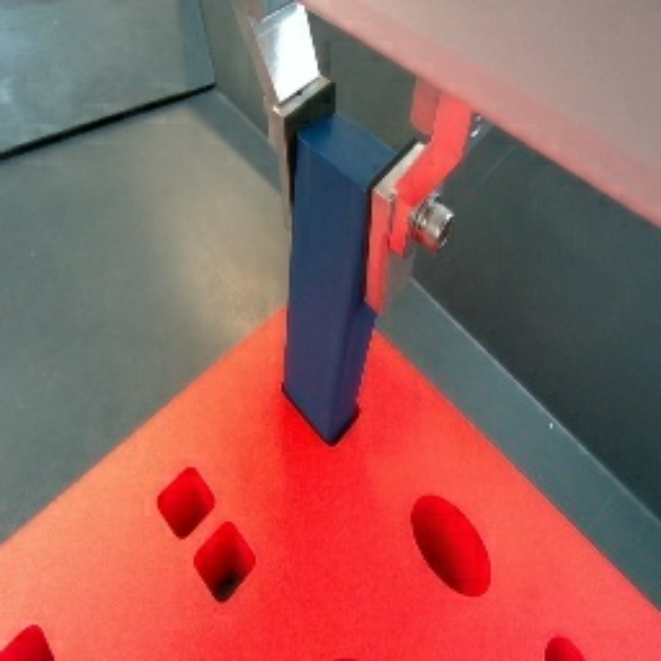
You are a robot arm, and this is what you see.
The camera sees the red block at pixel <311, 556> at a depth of 15.9 cm.
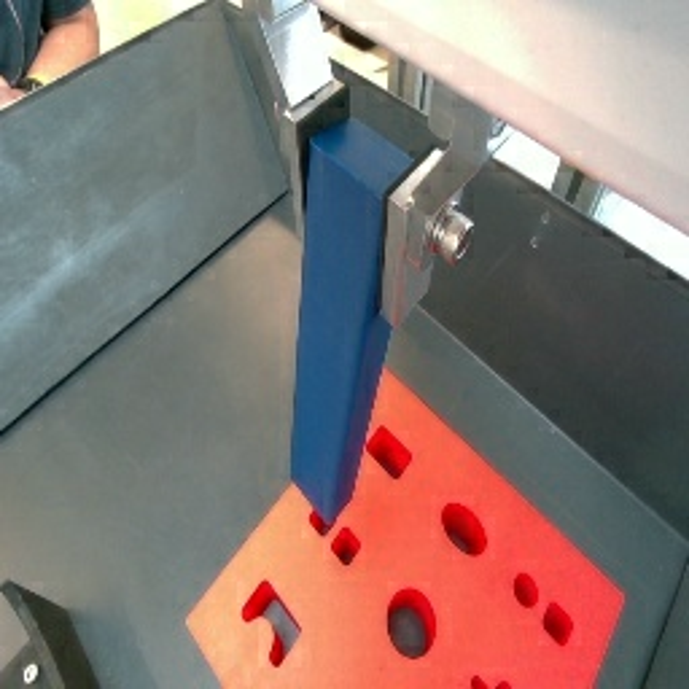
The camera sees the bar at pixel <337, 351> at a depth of 15.2 cm.
